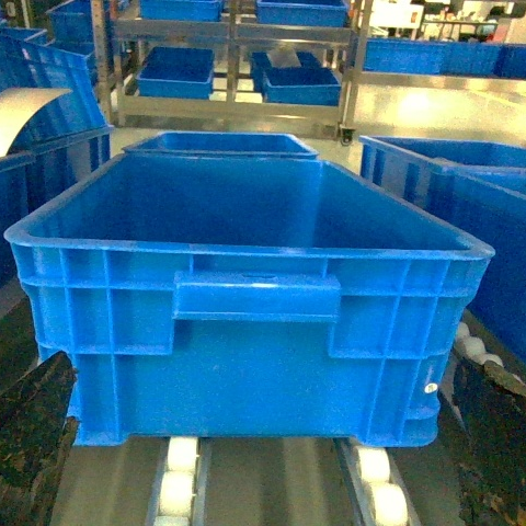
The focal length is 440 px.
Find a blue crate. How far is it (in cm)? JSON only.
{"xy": [275, 290], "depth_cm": 26.7}
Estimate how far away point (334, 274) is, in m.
0.28
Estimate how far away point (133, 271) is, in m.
0.27
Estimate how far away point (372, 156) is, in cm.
99.1
